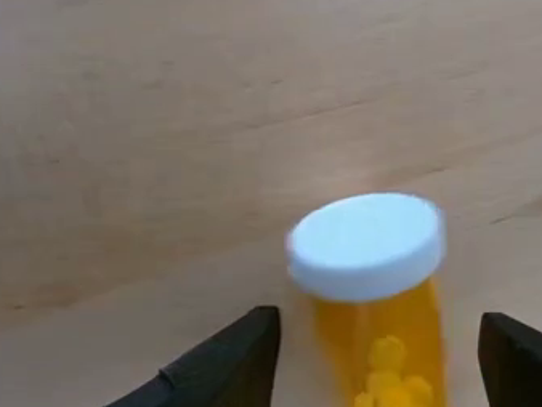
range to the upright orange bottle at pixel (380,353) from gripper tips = 0.004 m
